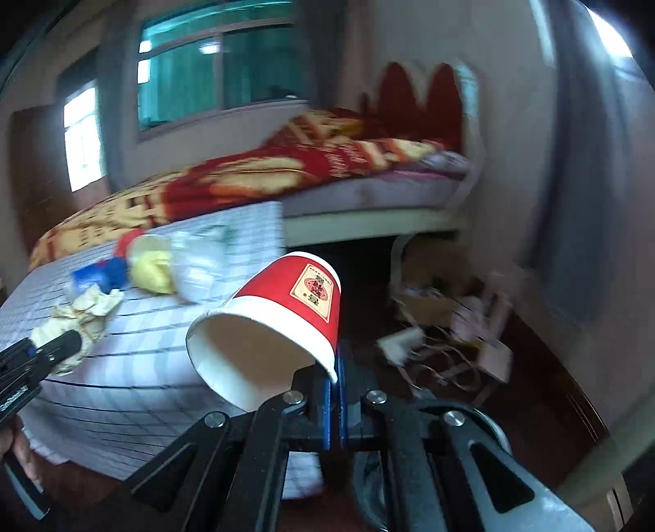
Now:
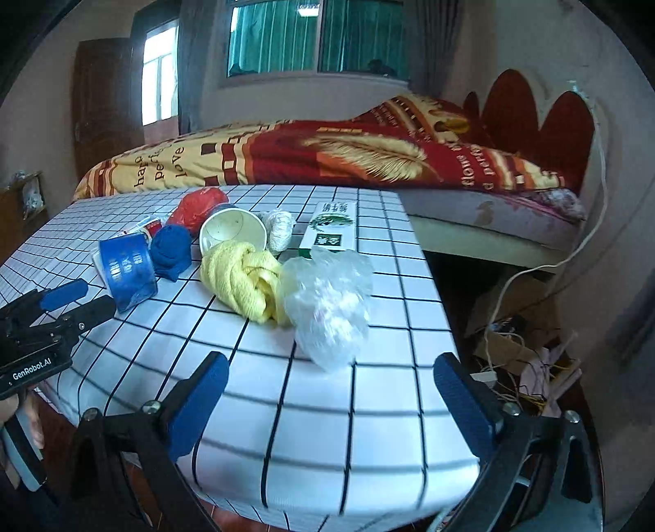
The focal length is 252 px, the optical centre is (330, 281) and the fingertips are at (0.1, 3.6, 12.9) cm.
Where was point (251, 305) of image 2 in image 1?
[155, 281]
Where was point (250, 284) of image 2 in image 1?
[153, 270]
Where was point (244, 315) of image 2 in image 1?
[156, 292]
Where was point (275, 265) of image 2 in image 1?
[166, 257]
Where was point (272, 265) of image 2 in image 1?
[164, 257]
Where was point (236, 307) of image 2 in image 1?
[149, 287]
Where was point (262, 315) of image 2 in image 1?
[164, 287]
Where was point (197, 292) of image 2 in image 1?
[135, 293]
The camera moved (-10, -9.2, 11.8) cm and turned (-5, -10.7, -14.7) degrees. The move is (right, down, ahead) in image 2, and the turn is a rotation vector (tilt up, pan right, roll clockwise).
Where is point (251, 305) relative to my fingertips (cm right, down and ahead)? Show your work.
Match in image 1: (155, 281)
Lens distortion: too large to triangulate
Depth ≈ 18.2 cm
Right of the camera ≈ -5.9 cm
Down from the camera ≈ 1.7 cm
Offset = (right, down, depth) - fingertips = (-5.9, 1.7, 18.2) - (0.1, 3.6, 12.9) = (-6.0, -1.9, 5.3) cm
Between the fingers? no
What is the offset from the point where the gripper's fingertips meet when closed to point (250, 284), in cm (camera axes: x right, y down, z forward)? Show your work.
Match in image 1: (153, 270)
Lens distortion: too large to triangulate
Depth ≈ 18.3 cm
Right of the camera ≈ -6.0 cm
Down from the camera ≈ 0.2 cm
Offset = (right, down, depth) - fingertips = (-6.0, 0.2, 18.3) - (0.1, 3.6, 12.9) = (-6.1, -3.4, 5.4) cm
Between the fingers? no
